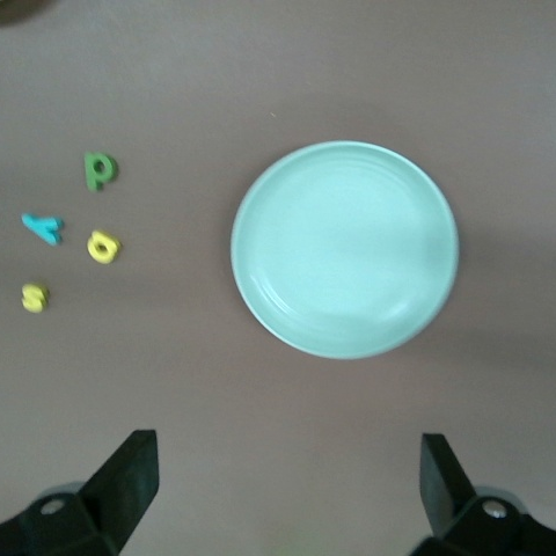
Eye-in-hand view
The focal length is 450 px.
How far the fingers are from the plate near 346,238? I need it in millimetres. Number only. 271
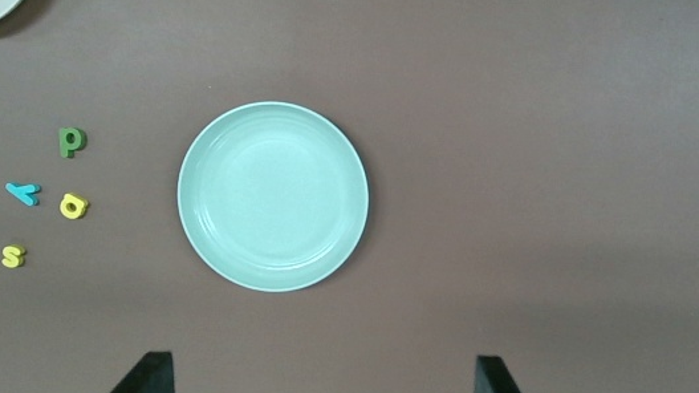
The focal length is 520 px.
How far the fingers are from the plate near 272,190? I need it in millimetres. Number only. 399
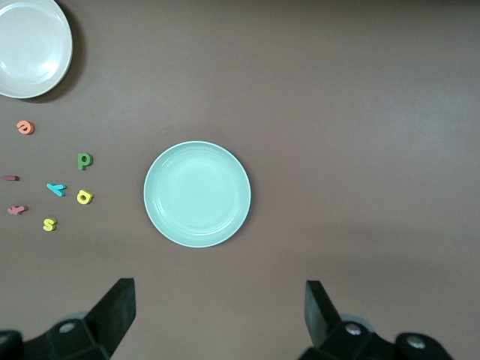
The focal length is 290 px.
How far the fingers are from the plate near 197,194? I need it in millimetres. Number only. 401
